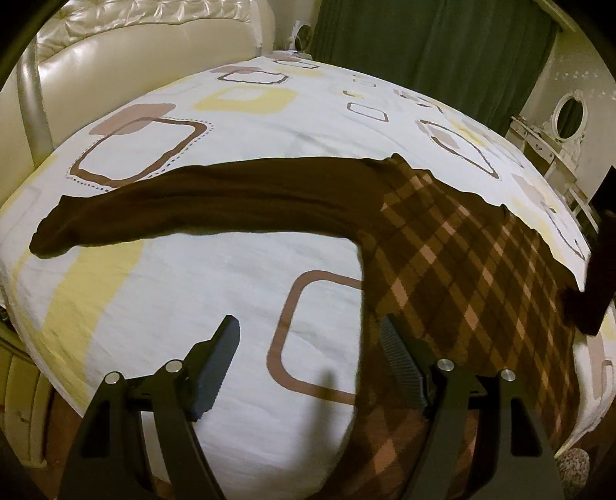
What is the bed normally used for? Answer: Sleeping or resting
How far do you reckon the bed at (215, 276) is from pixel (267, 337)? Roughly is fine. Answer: Approximately 63 mm.
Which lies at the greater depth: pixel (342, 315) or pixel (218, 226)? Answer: Pixel (218, 226).
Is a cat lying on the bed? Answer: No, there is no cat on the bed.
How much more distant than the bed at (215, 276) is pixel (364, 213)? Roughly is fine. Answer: Approximately 63 mm.
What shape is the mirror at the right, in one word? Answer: Oval
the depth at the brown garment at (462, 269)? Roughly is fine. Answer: Approximately 212 mm.
